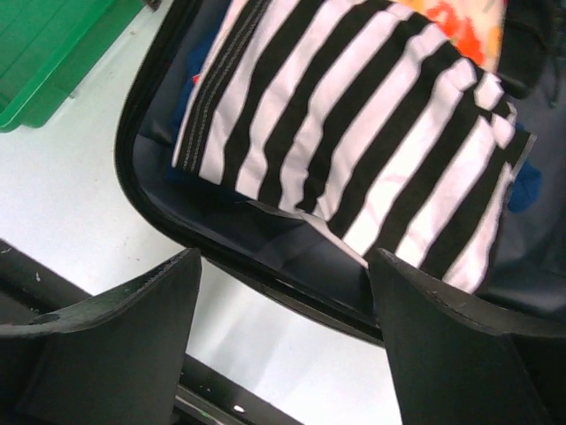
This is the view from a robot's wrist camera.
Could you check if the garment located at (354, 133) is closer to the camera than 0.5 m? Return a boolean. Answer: true
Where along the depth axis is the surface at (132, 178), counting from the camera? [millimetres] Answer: 252 mm
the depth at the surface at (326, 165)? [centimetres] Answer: 25.9 cm
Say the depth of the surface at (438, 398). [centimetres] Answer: 8.2 cm
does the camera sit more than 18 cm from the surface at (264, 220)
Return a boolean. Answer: true
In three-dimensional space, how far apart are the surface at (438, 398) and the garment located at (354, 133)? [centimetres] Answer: 20.2 cm
